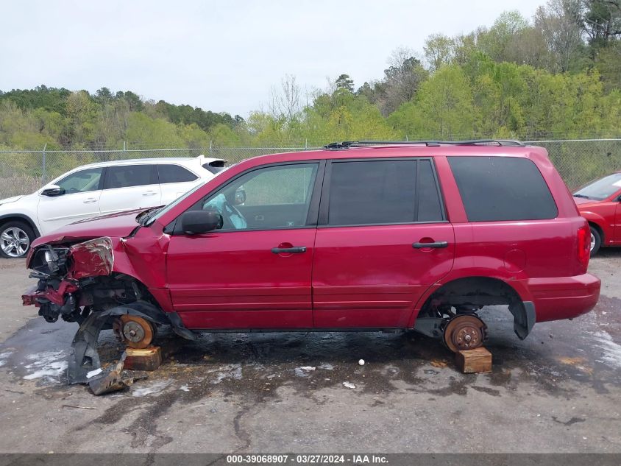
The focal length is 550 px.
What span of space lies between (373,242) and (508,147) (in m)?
1.47

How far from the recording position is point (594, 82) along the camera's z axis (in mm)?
22086

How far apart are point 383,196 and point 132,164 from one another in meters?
6.93

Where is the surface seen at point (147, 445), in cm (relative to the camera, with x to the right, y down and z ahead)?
(-102, 132, 343)

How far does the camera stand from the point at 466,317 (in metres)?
4.60

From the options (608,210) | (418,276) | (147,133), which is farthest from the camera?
(147,133)

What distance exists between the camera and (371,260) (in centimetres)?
436

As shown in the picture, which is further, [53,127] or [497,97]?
[53,127]

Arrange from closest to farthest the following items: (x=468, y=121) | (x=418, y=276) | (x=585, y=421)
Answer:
(x=585, y=421), (x=418, y=276), (x=468, y=121)

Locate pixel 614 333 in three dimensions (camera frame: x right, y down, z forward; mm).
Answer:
(3029, 1004, 5478)

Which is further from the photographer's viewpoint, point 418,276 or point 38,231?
point 38,231

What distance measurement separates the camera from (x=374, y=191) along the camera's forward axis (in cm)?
452

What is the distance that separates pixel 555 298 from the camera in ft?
14.4

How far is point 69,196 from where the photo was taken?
10159 mm

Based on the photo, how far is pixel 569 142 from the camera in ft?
49.9

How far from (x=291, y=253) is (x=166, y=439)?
1.63 meters

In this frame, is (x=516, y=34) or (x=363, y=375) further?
(x=516, y=34)

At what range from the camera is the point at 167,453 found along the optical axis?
10.9 feet

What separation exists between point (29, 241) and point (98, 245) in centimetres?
675

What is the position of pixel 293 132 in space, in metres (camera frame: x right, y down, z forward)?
(-0.59, -3.59, 19.59)

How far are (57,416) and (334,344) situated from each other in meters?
2.46

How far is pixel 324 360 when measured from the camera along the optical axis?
15.9 feet

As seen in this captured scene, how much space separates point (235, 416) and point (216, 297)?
40.8 inches
